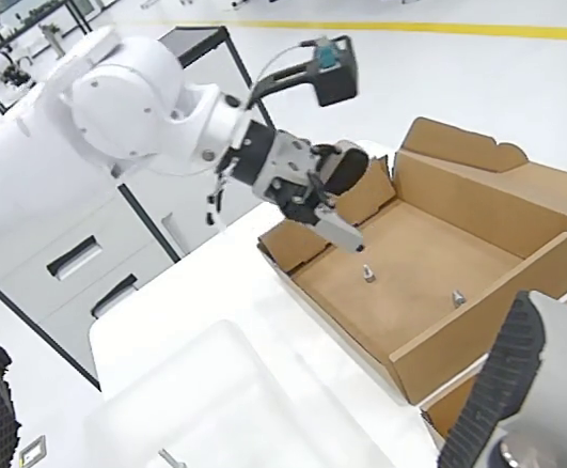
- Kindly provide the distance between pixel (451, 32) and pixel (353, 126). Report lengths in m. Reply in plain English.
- It comes to 0.90 m.
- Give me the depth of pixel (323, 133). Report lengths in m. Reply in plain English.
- Looks like 2.76 m.
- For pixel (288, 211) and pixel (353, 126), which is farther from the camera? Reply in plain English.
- The farther one is pixel (353, 126).
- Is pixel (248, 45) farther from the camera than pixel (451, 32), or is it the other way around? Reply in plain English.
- Pixel (248, 45) is the farther one.
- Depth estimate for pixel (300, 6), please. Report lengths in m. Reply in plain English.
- 4.72 m or so.
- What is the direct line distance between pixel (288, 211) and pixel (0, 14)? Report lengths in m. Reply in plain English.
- Approximately 5.76 m.
